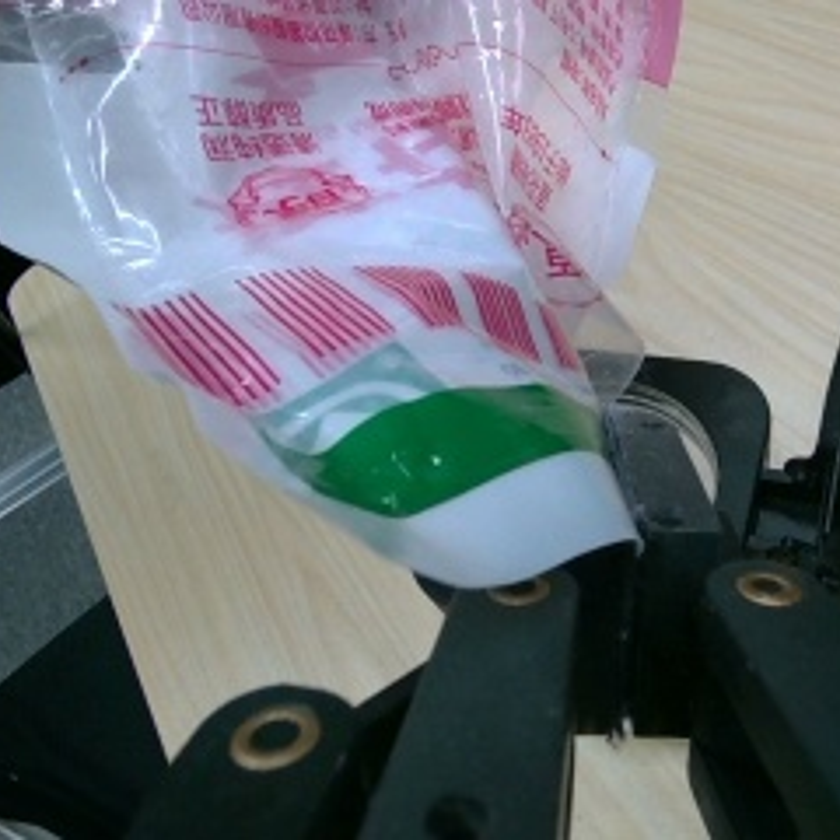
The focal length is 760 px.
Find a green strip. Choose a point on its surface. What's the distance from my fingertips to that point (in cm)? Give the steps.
Where the fingertips would meet: pixel (594, 463), depth ≈ 11.2 cm
Green strip: pixel (446, 442), depth ≈ 8.1 cm
Forward = object depth - fingertip depth = 8.1 - 11.2 = -3.1 cm
Right of the fingertips ≈ -1.8 cm
Down from the fingertips ≈ -0.4 cm
Distance = √(forward² + right² + down²) = √((-3.1)² + (-1.8)² + (-0.4)²) = 3.6 cm
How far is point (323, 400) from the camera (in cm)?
8.4
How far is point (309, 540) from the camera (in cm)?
28.5
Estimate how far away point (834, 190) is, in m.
0.32
